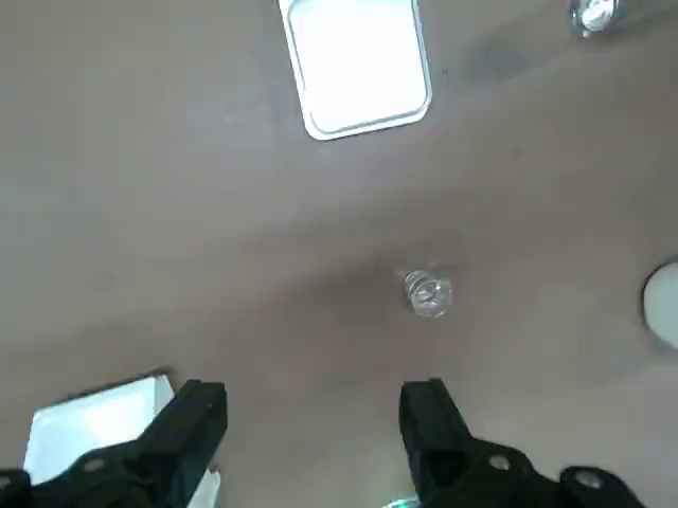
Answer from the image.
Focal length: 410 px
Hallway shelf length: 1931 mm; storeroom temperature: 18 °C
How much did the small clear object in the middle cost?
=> Can't tell from the photo.
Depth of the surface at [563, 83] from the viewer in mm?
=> 511 mm
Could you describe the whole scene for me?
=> The photo looks onto a plain greyish-brown surface with a few objects spread across it. There is a bright white rectangular item with rounded corners at the top, a small clear object near the middle, and other pale or shiny items near the edges. Two black gripper fingers reach in from the bottom.
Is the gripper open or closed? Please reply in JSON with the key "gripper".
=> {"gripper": "open"}
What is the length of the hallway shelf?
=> 1931 mm
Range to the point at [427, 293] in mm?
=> 561 mm
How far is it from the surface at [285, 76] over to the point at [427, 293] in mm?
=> 330 mm
